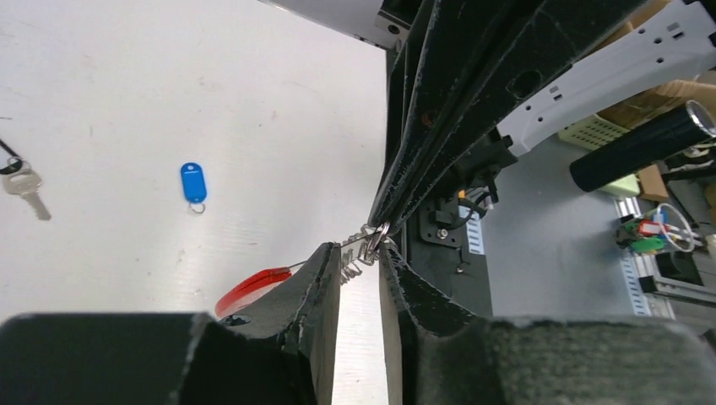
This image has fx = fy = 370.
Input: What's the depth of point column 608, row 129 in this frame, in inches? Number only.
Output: 27.7
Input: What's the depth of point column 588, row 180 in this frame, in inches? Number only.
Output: 27.4
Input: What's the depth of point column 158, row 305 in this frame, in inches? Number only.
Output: 13.3
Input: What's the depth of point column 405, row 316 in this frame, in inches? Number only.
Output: 3.0
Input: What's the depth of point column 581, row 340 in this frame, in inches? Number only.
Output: 1.3
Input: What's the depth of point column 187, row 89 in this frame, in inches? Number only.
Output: 17.2
